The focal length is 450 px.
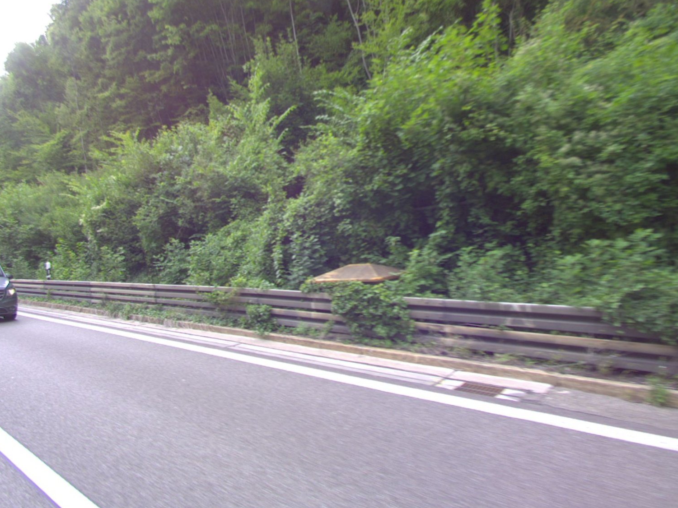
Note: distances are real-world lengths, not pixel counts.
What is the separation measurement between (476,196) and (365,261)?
2.62 m

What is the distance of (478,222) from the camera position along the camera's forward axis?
8144mm

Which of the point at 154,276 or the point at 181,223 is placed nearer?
the point at 181,223

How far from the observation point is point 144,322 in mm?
10998

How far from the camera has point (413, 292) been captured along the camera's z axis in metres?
6.98

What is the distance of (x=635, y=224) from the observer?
6345mm

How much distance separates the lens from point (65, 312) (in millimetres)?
14267

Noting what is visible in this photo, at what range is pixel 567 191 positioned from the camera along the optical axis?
21.7 ft

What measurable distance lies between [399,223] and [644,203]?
400 centimetres

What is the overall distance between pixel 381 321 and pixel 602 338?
116 inches

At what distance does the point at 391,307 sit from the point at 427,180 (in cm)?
278

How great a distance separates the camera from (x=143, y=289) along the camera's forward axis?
466 inches

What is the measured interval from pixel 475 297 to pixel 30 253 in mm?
22262

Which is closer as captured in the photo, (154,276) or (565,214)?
(565,214)

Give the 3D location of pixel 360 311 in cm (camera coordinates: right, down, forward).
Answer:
(34, 91, 730)

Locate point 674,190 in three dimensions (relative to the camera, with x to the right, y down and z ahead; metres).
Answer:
(4.38, -0.81, 6.15)

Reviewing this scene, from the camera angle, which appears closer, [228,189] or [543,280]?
[543,280]

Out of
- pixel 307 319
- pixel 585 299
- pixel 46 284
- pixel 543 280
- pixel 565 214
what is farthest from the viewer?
pixel 46 284

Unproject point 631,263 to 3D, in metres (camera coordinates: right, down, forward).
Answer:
(3.55, 0.11, 5.67)

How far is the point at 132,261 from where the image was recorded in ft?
51.3

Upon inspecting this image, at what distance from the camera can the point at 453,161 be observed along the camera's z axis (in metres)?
7.55

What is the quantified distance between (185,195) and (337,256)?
22.6ft

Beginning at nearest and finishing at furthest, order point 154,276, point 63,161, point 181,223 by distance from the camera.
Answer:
point 181,223, point 154,276, point 63,161
